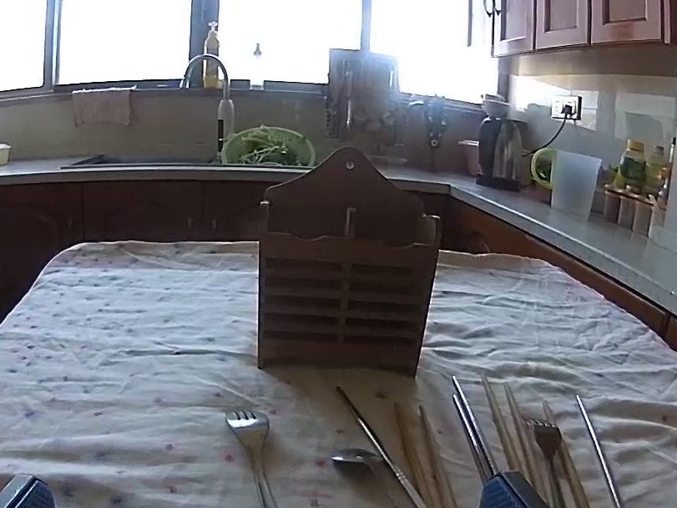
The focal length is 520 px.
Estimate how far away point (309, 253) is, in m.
0.399
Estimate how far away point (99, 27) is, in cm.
182.0
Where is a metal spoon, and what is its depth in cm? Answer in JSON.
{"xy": [356, 459], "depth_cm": 32.0}
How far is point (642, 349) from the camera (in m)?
0.485
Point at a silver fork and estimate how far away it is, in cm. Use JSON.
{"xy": [249, 426], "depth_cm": 33.3}
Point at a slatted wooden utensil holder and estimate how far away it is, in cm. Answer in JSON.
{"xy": [346, 245], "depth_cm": 39.5}
